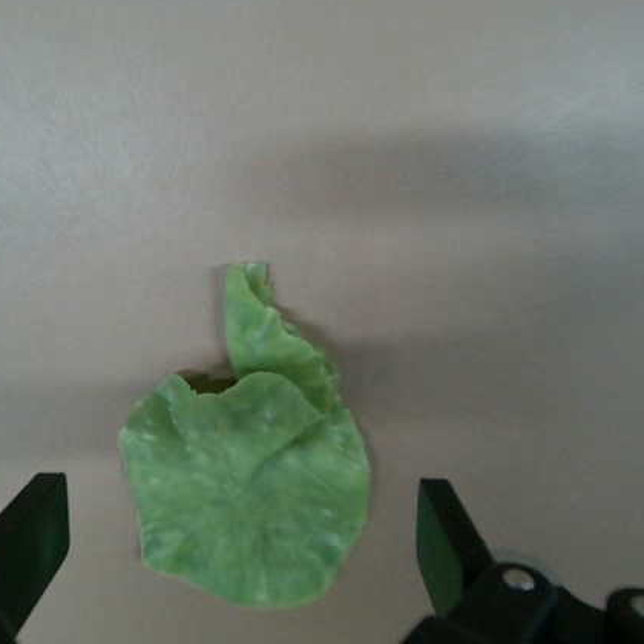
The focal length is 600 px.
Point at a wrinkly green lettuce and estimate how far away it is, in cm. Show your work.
Position in the image: (250, 476)
Opposite edges: (161, 385), (363, 521)
Apparent size = √((363 - 161)² + (521 - 385)²) = 244 px
Real size ≈ 11.1 cm
Depth = focal length × real size / apparent size = 600 × 11.1 / 244 = 27.3 cm
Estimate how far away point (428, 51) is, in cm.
24.1
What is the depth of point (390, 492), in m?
0.276
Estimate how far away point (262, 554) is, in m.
0.277
